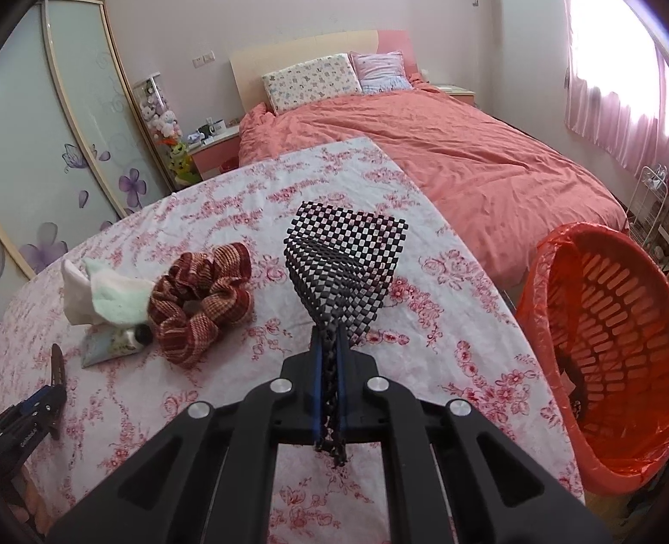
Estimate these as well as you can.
Comparing how far the surface at column 144, row 131 and the surface at column 294, row 342 are from the camera, the nearer is the surface at column 294, row 342.
The range offset of the surface at column 174, row 229 beyond the surface at column 359, row 451 is 17 cm.
The surface at column 349, row 231 has a depth from the camera of 17 cm.
The segment joining the surface at column 294, row 342 and the surface at column 174, row 229 has a length of 24 cm.
